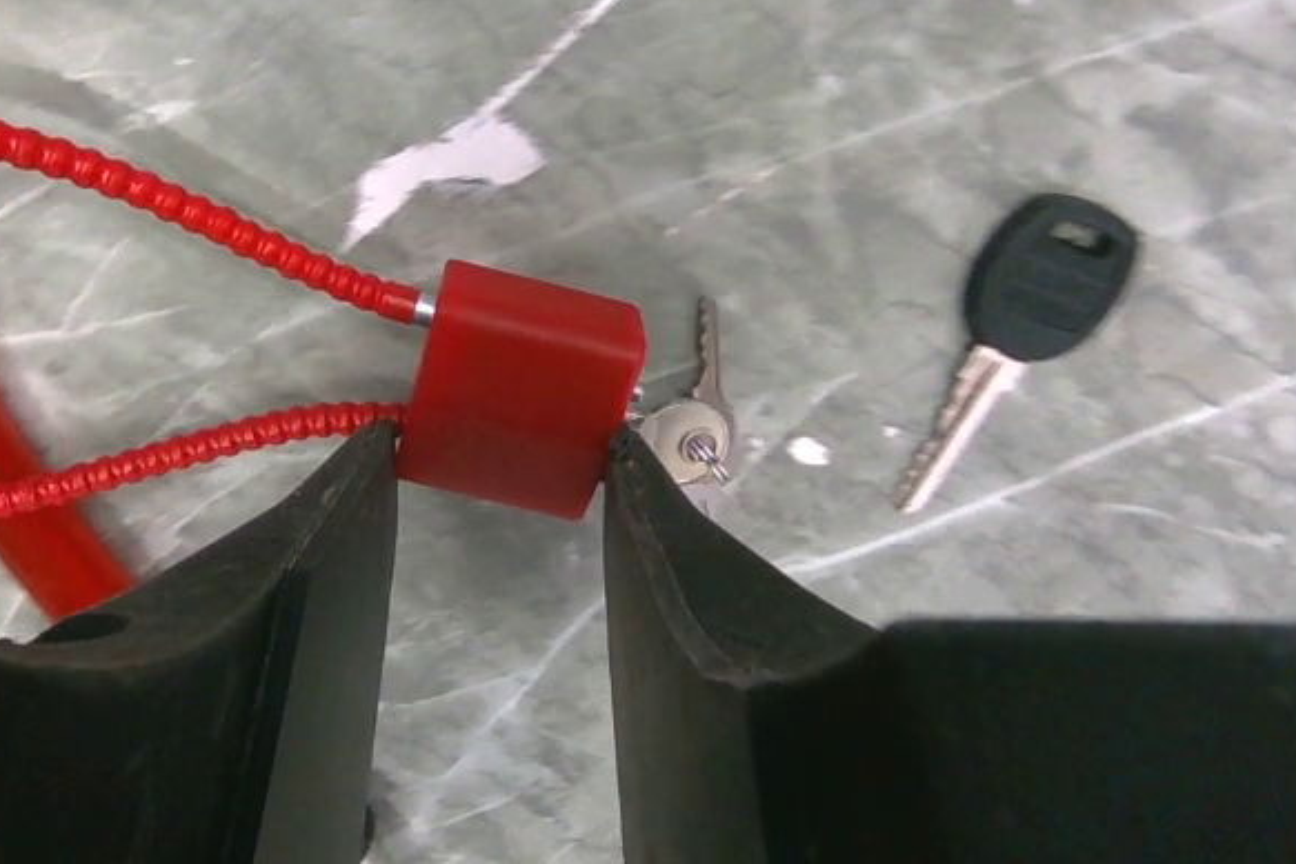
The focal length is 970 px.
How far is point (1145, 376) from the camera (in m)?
0.18
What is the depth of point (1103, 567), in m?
0.20
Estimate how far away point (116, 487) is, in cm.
14.9
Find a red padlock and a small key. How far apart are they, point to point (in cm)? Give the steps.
Red padlock: at (530, 369), depth ~ 13.8 cm
Small key: at (1052, 265), depth ~ 16.0 cm
Gap in the image plane ~ 8.9 cm
Depth gap = 16.0 - 13.8 = 2.2 cm
Distance = sqrt(gap in the image plane**2 + depth gap**2) = sqrt(8.9**2 + 2.2**2) = 9.2 cm
